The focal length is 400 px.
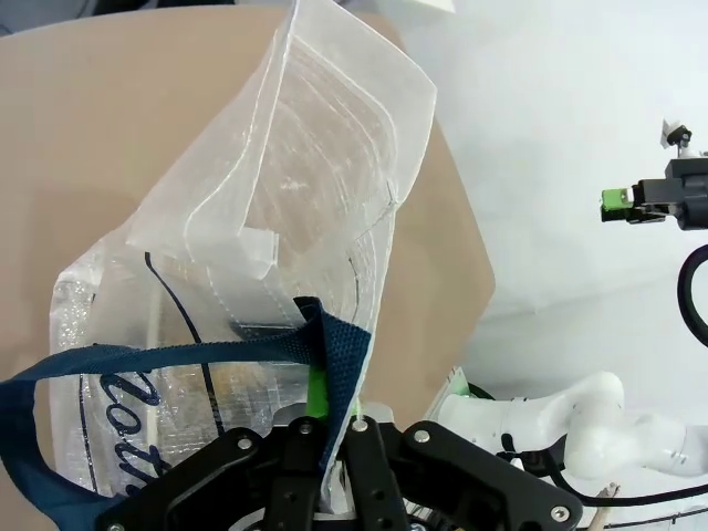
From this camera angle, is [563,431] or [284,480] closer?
[284,480]

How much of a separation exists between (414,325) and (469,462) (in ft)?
1.50

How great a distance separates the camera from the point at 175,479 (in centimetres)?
8.3

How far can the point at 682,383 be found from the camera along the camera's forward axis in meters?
0.88

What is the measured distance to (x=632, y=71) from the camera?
725 mm

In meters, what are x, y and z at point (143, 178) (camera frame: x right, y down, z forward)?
(-0.173, -0.076, 0.292)

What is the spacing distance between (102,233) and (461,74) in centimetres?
112.4

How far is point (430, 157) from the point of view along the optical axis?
675 millimetres

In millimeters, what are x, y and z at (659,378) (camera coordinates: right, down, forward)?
(928, 326, 934)

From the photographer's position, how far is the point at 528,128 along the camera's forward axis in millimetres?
987

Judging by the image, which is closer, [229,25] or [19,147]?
[19,147]

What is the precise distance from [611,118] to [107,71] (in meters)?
1.04

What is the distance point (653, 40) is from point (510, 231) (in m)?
0.70

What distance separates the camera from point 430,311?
0.58m

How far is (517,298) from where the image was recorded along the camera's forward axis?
1205mm

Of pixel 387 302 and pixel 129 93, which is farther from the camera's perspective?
pixel 387 302

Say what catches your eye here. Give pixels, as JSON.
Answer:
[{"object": "dark blue handle", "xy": [333, 358]}]

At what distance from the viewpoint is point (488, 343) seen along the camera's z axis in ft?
4.38
